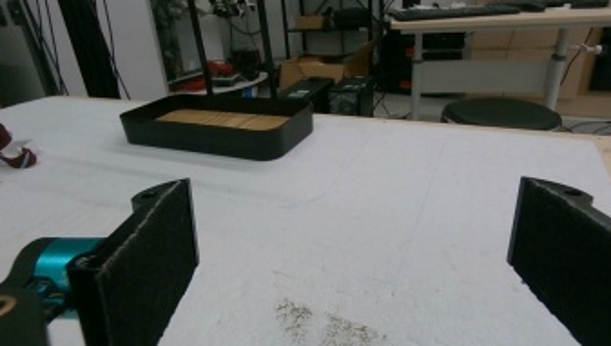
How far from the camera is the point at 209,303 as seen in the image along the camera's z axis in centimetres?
20.5

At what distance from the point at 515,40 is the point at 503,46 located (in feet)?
0.224

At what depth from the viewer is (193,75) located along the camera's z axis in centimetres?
290.5

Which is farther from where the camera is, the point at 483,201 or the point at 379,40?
the point at 379,40

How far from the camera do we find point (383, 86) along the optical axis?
297.0 centimetres

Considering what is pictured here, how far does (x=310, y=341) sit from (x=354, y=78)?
1.950 metres

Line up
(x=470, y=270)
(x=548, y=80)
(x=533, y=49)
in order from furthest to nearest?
(x=533, y=49) → (x=548, y=80) → (x=470, y=270)

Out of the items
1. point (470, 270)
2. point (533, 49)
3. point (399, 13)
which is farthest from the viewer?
point (533, 49)

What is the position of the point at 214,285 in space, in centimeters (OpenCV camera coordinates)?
(-5.0, 6.2, 21.7)

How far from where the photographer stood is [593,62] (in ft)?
7.348

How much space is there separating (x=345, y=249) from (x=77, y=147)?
34.9 centimetres

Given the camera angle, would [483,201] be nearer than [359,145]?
Yes

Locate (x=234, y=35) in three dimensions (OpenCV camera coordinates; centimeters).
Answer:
(-59.3, -115.7, 335.4)

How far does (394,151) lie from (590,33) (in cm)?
241.0

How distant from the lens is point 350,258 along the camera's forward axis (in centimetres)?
23.0

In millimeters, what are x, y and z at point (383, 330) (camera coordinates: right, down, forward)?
(36, 73, 180)

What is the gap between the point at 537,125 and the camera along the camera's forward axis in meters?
1.008

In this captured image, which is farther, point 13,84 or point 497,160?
point 13,84

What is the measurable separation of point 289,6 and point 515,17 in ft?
7.403

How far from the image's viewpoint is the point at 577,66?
2.190 m

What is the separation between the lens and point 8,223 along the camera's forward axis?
0.970ft

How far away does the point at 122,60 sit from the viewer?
69.21 inches

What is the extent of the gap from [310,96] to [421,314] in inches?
62.44
